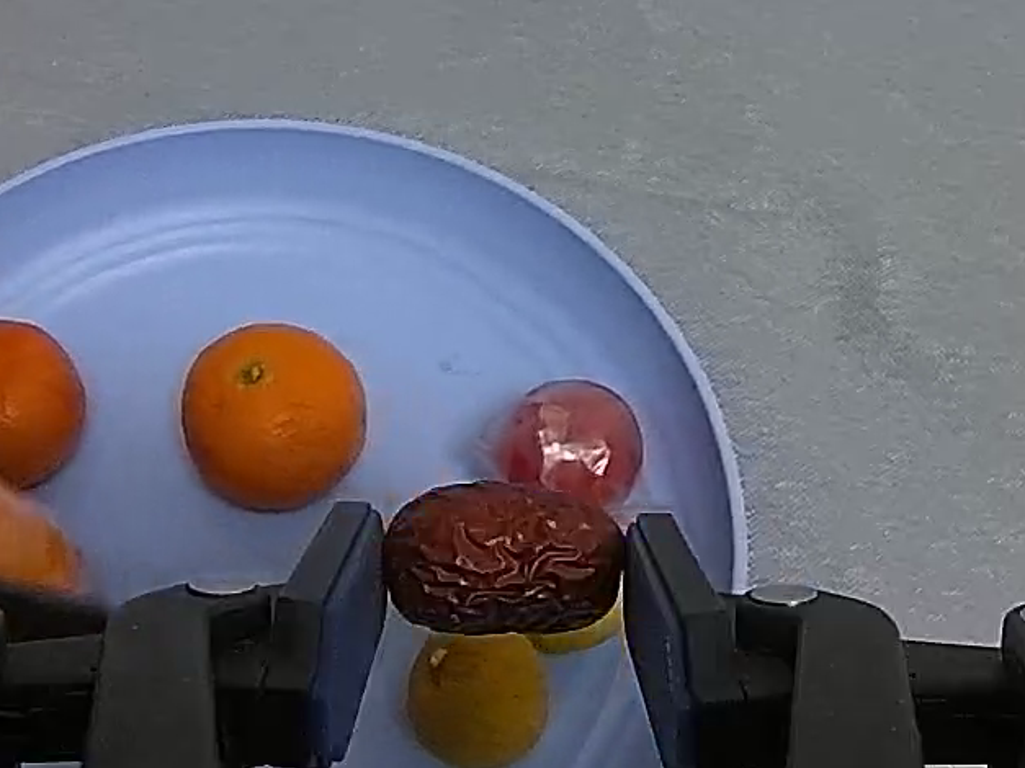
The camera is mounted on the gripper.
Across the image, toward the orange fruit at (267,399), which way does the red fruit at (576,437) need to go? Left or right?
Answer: Left
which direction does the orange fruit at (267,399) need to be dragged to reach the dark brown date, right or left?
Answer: Right
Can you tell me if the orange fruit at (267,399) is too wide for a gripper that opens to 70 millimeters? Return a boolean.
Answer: False
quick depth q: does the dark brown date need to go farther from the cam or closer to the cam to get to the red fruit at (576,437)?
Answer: Farther
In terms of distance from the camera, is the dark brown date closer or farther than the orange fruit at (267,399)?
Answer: Closer
